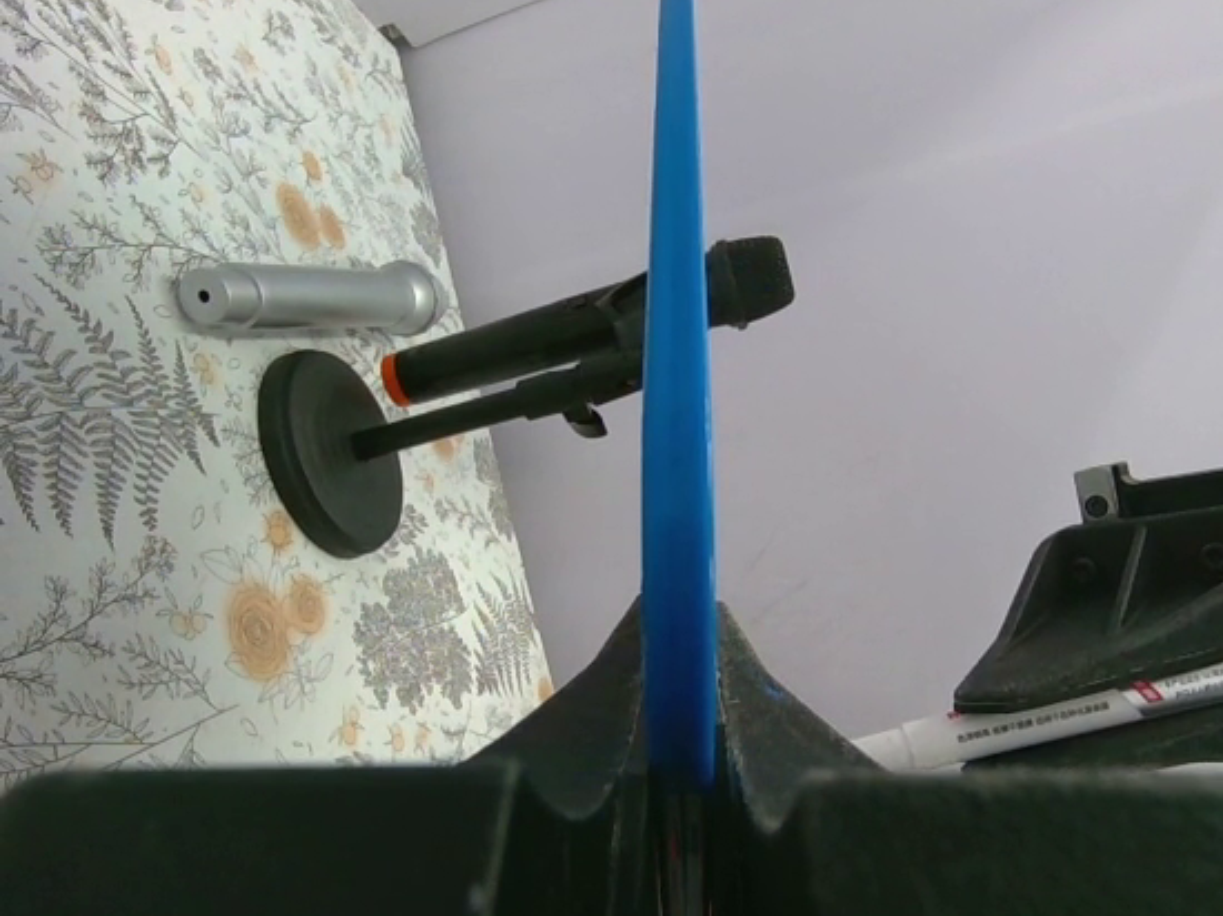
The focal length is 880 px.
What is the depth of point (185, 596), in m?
0.346
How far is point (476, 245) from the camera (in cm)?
80.7
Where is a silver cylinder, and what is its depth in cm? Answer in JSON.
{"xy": [396, 299], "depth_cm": 53.6}
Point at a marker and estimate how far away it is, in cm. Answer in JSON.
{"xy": [937, 743], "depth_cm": 17.4}
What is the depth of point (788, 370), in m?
0.774
